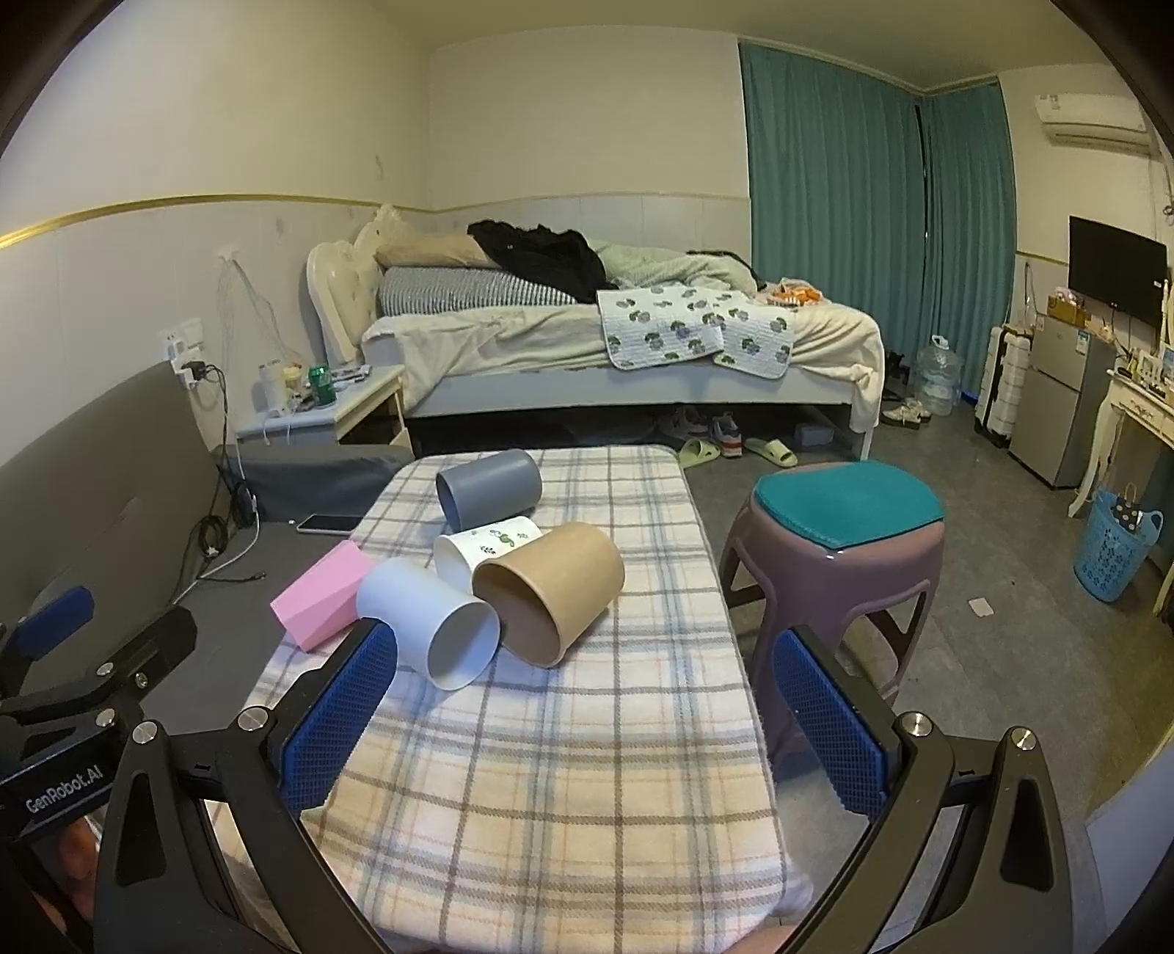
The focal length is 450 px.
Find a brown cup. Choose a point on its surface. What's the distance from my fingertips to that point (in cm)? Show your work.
Where the fingertips would meet: at (590, 618), depth ≈ 12.9 cm
Brown cup: at (548, 588), depth ≈ 28.7 cm
Ahead = object depth - fingertip depth = 28.7 - 12.9 = 15.8 cm
Right of the fingertips ≈ -2.6 cm
Down from the fingertips ≈ 2.5 cm
Total distance = sqrt(ahead^2 + right^2 + down^2) = sqrt(15.8^2 + (-2.6)^2 + 2.5^2) = 16.2 cm
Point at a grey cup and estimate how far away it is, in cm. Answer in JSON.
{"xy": [483, 492], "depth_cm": 45.2}
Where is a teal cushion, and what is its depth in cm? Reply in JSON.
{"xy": [862, 501], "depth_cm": 56.0}
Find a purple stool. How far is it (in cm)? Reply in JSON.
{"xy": [813, 584], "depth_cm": 49.9}
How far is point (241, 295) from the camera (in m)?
0.970
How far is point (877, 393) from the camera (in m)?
1.423
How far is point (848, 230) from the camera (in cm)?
241.6
